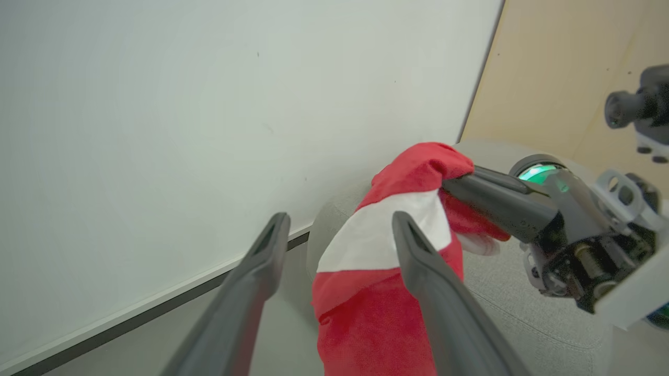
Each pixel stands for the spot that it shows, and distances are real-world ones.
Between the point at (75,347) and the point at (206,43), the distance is sixty-seven centimetres.
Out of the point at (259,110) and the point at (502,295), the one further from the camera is the point at (259,110).
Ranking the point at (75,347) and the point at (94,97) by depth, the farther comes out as the point at (75,347).
